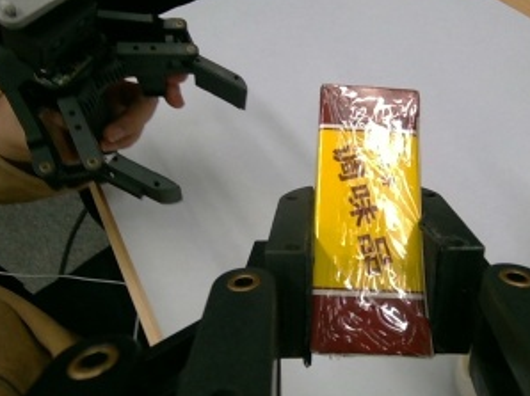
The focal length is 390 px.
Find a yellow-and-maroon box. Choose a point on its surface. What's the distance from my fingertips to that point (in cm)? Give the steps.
Where the fingertips would meet: pixel (355, 212), depth ~ 11.2 cm
Yellow-and-maroon box: pixel (369, 274), depth ~ 8.6 cm
Ahead = object depth - fingertip depth = 8.6 - 11.2 = -2.6 cm
Right of the fingertips ~ 0.1 cm
Down from the fingertips ~ 1.2 cm
Straight-line distance = sqrt(ahead**2 + right**2 + down**2) = sqrt((-2.6)**2 + 0.1**2 + 1.2**2) = 2.9 cm
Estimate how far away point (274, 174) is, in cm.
37.1
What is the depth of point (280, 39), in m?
0.48
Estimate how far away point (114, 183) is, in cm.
22.2
